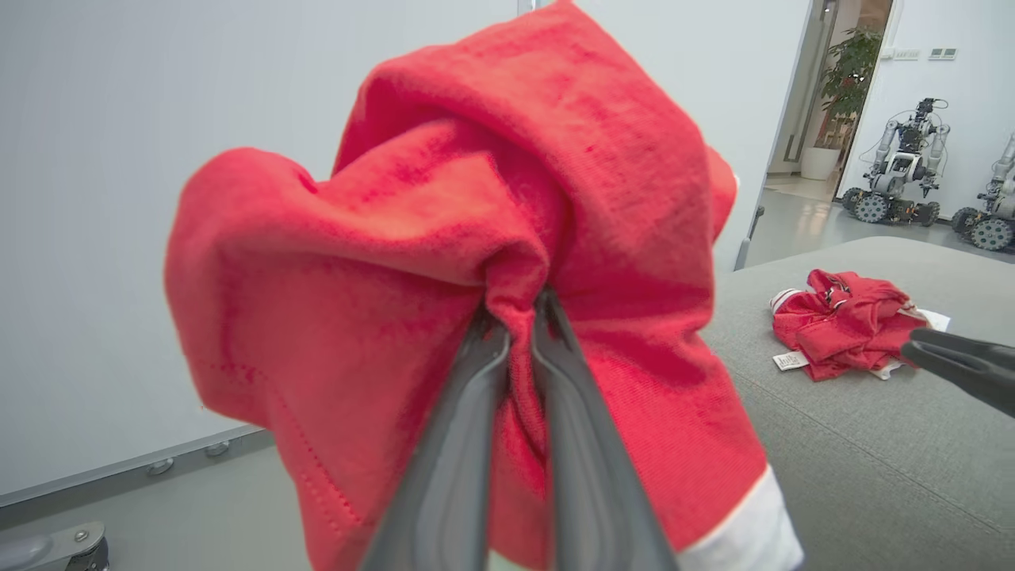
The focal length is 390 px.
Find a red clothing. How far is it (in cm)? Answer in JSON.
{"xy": [840, 322], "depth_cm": 42.7}
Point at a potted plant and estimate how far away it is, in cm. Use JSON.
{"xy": [847, 76], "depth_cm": 370.6}
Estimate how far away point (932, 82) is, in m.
2.840
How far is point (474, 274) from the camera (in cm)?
8.2
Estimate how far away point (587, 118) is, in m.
0.087
